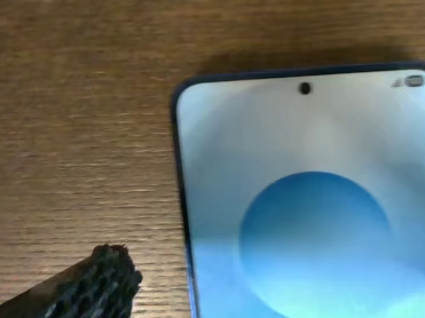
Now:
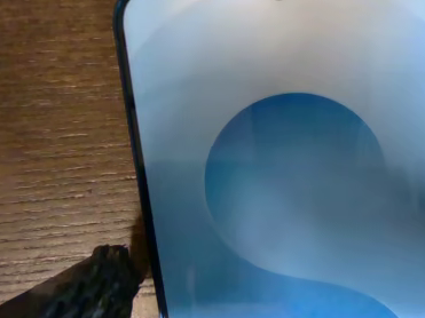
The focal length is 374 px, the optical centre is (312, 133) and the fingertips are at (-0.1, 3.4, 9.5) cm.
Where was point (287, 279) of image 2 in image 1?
out of view
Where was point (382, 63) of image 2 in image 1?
[391, 150]
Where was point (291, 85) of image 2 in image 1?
[313, 165]
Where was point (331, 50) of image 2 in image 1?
[348, 138]
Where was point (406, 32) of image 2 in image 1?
[413, 125]
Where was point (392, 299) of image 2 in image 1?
out of view
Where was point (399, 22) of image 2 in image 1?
[409, 116]
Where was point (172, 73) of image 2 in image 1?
[217, 152]
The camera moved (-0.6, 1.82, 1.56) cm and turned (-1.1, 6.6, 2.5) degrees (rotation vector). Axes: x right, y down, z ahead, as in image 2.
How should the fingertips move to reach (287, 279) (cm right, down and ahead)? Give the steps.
Same point in image 1: out of view, so can't triangulate
Estimated depth ≈ 9.4 cm
Right of the camera = (x - centre x) × depth / focal length = (287 - 312) × 9.4 / 374 = -0.6 cm
Down from the camera = (y - centre y) × depth / focal length = (279 - 133) × 9.4 / 374 = 3.7 cm
From the fingertips = (right, down, depth) - fingertips = (-0.6, 3.7, 9.4) - (-0.1, 3.4, 9.5) = (-0.5, 0.3, -0.1) cm
If I closed now, would that point be between the fingertips? yes
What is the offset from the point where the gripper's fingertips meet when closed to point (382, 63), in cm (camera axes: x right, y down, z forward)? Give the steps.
Same point in image 1: (391, 150)
Lens distortion: small
With the camera's turn undone = (391, 150) rotated by (1.1, -6.6, -2.5) degrees = (347, 140)
Shift in y = 140 - 63 = 77 px
Pixels from centre = 140 - 133 = 7 px
Depth = (focal length × move down - pixels from centre × move ahead) / shift = (374 × 1.82 - 7 × 1.56) / 77 = (680.68 - 10.92) / 77 = 669.76 / 77 = 8.7 cm
Right of the camera = (x - centre x) × depth / focal length = (382 - 312) × 8.7 / 374 = 1.6 cm
Down from the camera = (y - centre y) × depth / focal length = (63 - 133) × 8.7 / 374 = -1.6 cm
From the fingertips = (right, down, depth) - fingertips = (1.6, -1.6, 8.7) - (-0.1, 3.4, 9.5) = (1.7, -5.0, -0.8) cm
If I closed now, would that point be between the fingertips? no
